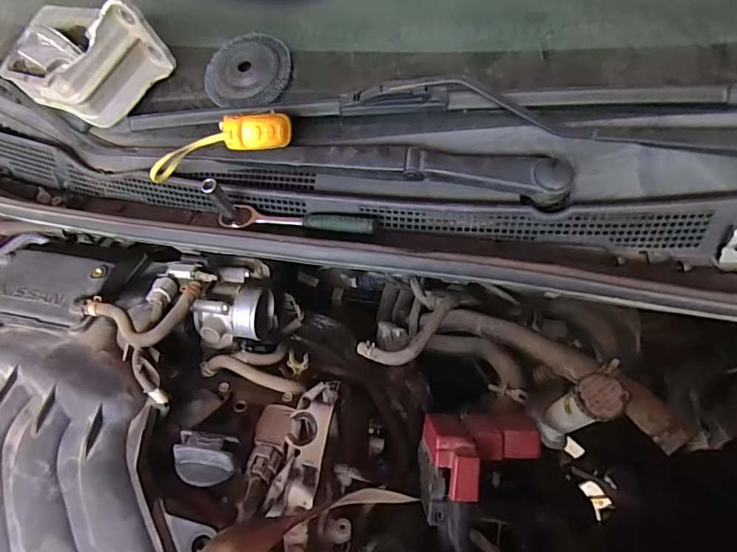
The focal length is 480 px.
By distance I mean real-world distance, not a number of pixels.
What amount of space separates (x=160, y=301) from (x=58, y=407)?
5.17 inches

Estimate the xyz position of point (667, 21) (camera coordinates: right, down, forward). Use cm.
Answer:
(29.3, -25.2, 50.3)

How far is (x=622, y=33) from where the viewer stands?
49.9 cm

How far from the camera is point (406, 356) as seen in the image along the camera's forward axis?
0.443 meters

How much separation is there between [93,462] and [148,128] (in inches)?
13.72

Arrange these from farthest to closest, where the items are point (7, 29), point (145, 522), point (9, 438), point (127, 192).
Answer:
1. point (7, 29)
2. point (127, 192)
3. point (9, 438)
4. point (145, 522)

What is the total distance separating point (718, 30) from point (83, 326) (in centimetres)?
68.6

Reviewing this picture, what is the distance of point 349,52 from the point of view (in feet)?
1.697

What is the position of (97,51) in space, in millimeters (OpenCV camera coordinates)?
(-287, -238, 482)

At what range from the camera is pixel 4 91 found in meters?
0.556

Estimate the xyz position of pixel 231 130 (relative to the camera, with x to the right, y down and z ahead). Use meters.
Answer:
(-0.125, -0.133, 0.427)

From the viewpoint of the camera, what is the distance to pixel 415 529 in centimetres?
46.2

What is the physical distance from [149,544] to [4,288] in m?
0.310

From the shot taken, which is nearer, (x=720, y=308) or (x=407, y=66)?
(x=720, y=308)

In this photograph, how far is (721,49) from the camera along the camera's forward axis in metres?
0.490

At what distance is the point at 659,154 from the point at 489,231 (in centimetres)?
16.3

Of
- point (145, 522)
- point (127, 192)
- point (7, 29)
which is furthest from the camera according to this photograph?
point (7, 29)

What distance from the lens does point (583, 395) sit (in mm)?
376

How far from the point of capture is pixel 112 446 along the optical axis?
0.397m

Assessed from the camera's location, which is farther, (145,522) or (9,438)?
(9,438)

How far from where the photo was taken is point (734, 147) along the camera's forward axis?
424 mm

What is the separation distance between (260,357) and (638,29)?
51.8 centimetres

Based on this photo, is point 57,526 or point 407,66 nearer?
point 57,526
